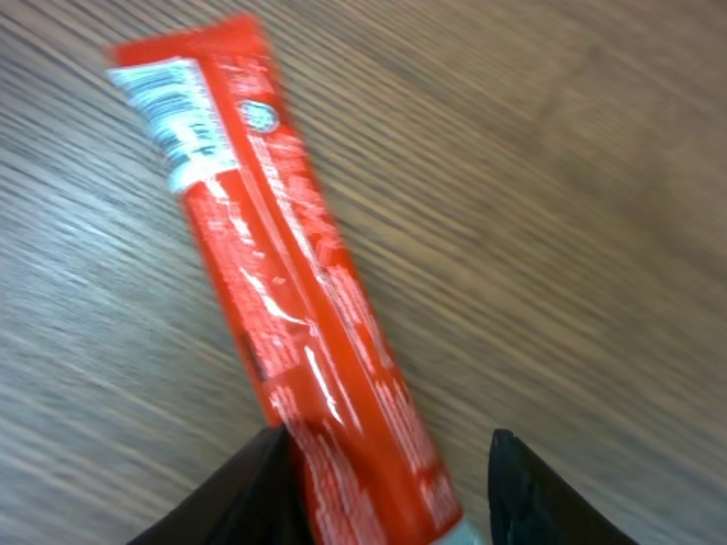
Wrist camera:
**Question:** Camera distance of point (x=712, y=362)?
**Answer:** 12.4 cm

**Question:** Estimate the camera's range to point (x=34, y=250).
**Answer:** 10.2 cm

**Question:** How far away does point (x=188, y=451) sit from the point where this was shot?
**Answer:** 9.7 cm

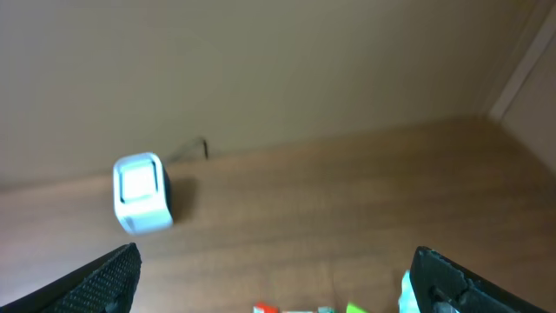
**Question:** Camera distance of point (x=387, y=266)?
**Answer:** 45.5 cm

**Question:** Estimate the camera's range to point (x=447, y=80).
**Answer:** 60.7 cm

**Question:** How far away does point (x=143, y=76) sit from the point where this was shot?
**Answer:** 50.4 cm

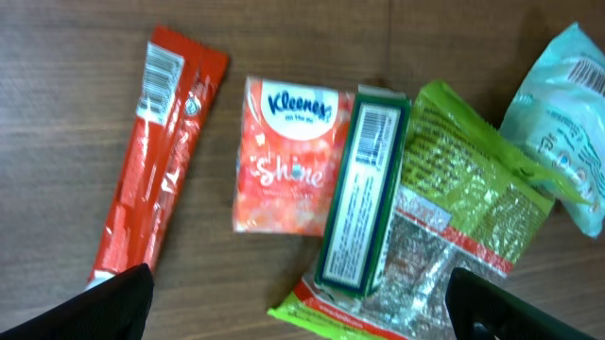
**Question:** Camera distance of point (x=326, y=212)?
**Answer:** 15.3 cm

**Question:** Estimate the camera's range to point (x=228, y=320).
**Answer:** 18.5 cm

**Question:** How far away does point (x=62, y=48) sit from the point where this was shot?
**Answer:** 13.7 cm

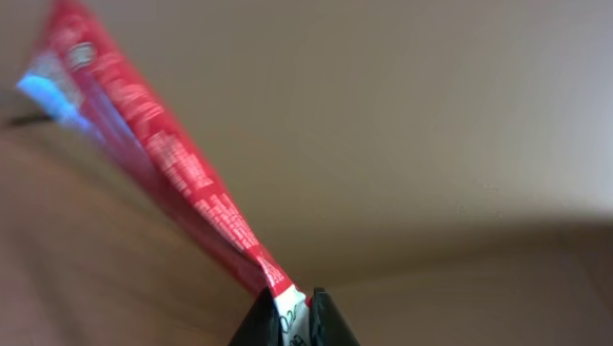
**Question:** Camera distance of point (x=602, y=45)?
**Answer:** 31.8 cm

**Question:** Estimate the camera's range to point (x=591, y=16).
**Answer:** 29.0 cm

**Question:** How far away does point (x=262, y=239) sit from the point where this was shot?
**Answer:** 57.9 cm

